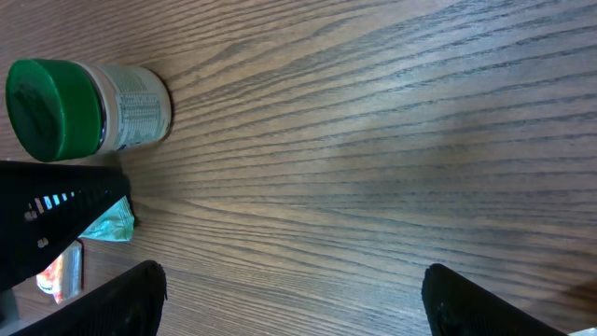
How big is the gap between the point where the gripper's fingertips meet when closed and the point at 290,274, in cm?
14.5

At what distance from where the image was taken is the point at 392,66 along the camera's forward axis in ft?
0.561

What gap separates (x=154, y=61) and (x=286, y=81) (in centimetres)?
12.5

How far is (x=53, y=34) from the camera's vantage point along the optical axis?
302 millimetres

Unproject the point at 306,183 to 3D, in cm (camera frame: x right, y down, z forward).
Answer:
(0.7, 1.1, 21.0)

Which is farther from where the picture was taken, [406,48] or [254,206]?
[254,206]

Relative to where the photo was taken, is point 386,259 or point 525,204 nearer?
point 525,204

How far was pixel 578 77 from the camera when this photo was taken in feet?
0.452

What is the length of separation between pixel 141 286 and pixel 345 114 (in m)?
0.145

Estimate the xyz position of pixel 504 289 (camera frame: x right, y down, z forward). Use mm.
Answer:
(118, 69, 169)

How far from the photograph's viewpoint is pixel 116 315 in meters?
0.071

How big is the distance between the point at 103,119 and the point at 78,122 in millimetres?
15

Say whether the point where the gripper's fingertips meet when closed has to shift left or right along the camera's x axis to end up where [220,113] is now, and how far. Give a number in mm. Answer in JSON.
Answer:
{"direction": "left", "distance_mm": 57}

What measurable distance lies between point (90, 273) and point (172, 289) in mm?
142

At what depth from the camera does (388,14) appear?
166mm

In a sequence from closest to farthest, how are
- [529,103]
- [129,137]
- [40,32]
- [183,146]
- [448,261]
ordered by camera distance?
1. [529,103]
2. [448,261]
3. [129,137]
4. [183,146]
5. [40,32]

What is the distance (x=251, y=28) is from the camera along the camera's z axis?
20.5 cm

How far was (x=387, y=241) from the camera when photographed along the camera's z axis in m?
0.193

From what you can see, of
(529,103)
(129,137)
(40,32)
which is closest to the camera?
(529,103)

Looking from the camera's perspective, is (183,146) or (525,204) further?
(183,146)

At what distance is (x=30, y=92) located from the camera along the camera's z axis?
0.183 metres

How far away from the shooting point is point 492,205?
0.164 m

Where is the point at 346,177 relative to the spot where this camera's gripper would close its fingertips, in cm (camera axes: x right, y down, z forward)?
(3.3, -2.8, 10.2)

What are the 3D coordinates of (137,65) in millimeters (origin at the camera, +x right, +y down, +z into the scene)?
(-136, -87, 259)

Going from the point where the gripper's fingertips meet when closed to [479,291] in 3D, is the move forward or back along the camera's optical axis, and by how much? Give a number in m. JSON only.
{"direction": "back", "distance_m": 0.023}

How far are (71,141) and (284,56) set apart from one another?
144mm
